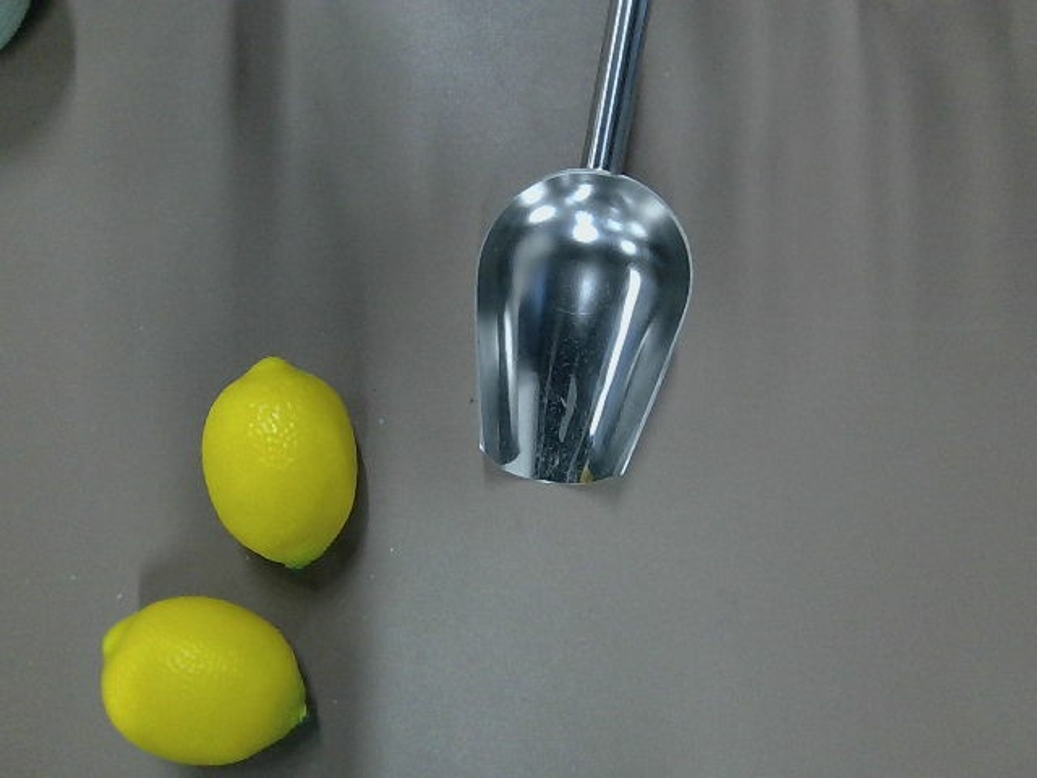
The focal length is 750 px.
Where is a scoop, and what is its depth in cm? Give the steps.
Position in the image: (585, 263)
Edge pixels: (485, 241), (686, 241)
Apparent size = 686 - 485 = 201 px
Physical size ~ 9.0 cm
Depth = focal length * physical size / apparent size = 750 * 9.0 / 201 = 33.6 cm
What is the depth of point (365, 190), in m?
0.376
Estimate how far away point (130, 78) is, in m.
0.373
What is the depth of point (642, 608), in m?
0.381
